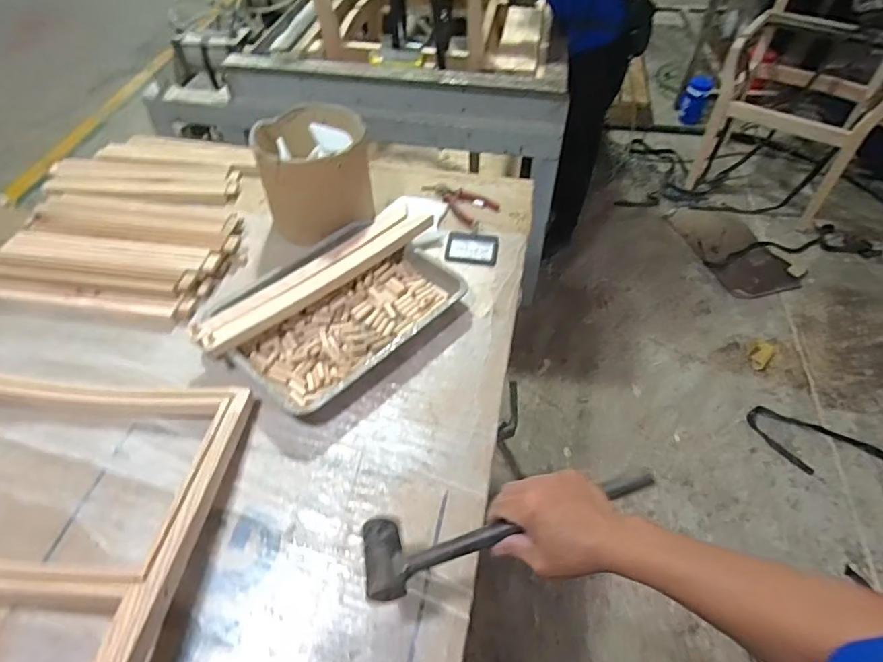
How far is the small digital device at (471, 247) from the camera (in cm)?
108.1
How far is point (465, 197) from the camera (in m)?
1.163
